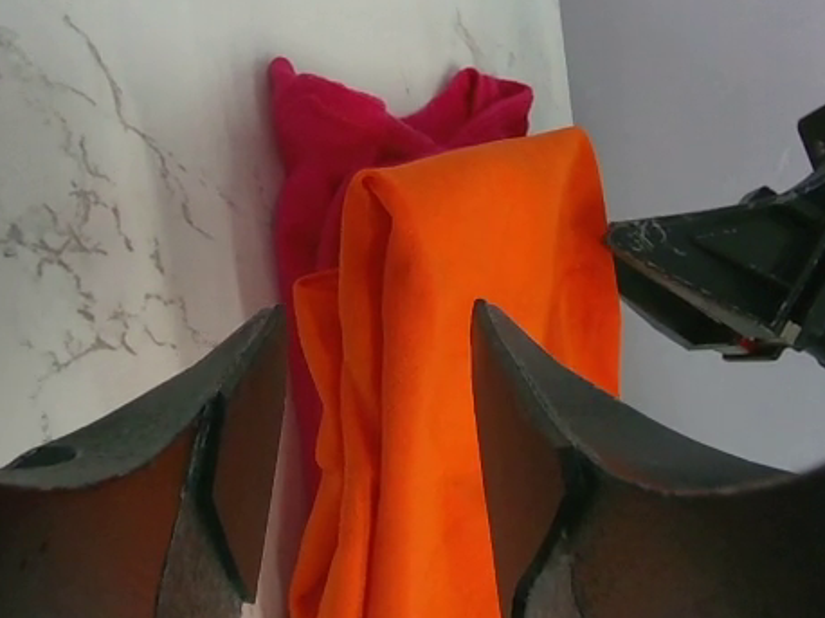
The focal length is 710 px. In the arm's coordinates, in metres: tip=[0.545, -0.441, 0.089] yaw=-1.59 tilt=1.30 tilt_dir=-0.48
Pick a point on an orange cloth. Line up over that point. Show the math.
Orange cloth: pixel (499, 222)
Where the gripper would land: (154, 327)
Error right in the image ~ 0.091 m
Error up in the image ~ 0.036 m
Image right, in the arm's axes = (cos(yaw), sin(yaw)) = (cos(-1.59), sin(-1.59)) = (-0.019, -1.000)
Image up, in the arm's axes = (-sin(yaw), cos(yaw)) = (1.000, -0.019)
Move = error right * image right + error up * image up = 0.091 * (-0.019, -1.000) + 0.036 * (1.000, -0.019) = (0.034, -0.092) m
New position = tip + move = (0.545, -0.441) + (0.034, -0.092) = (0.579, -0.533) m
Length of the move = sqrt(0.034**2 + (-0.092)**2) = 0.098 m
Lined up before moving (within 0.02 m)? 0.098 >= 0.02, so no
